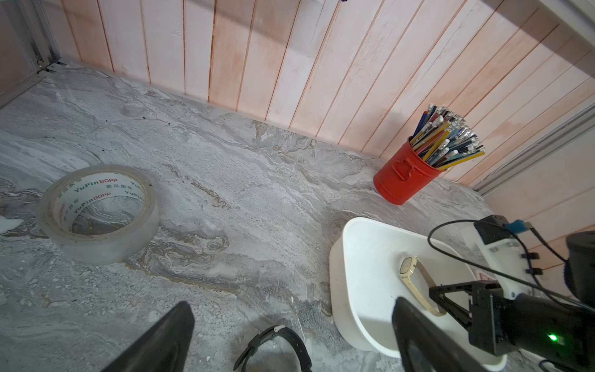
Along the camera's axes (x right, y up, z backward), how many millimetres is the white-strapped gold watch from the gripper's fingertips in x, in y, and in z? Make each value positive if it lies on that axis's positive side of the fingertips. (199, -62, -251)
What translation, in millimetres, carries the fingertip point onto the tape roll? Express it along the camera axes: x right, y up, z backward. (-227, 59, -148)
